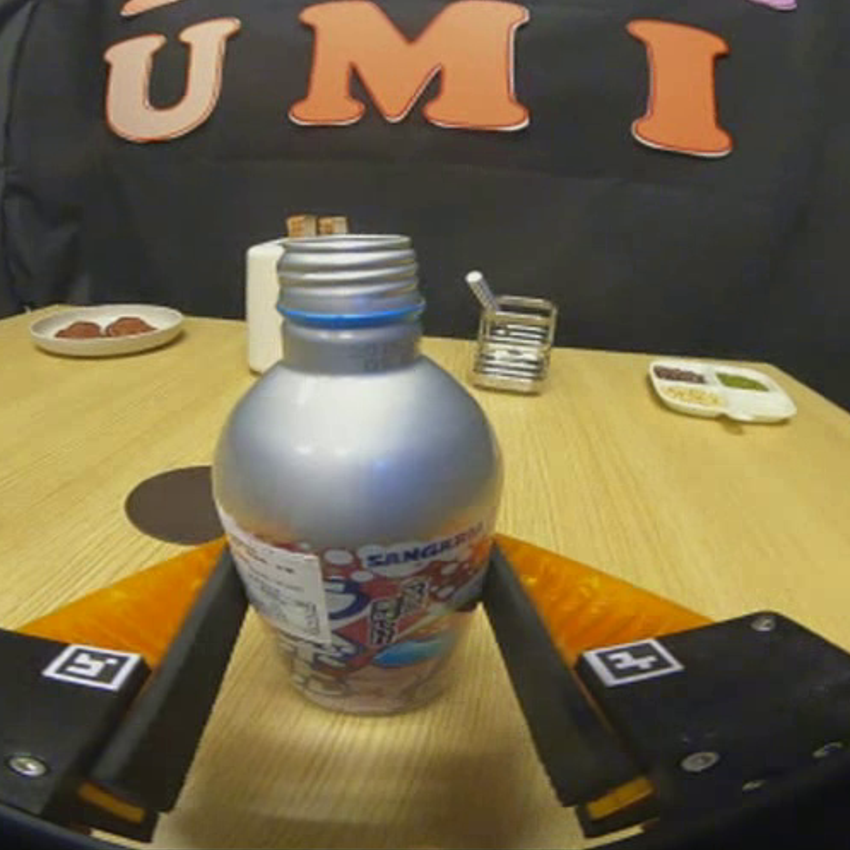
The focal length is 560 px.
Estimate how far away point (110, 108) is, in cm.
85.9
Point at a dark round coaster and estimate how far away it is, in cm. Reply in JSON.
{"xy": [168, 505], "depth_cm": 32.6}
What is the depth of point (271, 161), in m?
0.824
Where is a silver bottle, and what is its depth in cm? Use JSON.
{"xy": [358, 445], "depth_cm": 10.3}
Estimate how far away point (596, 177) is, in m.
0.710
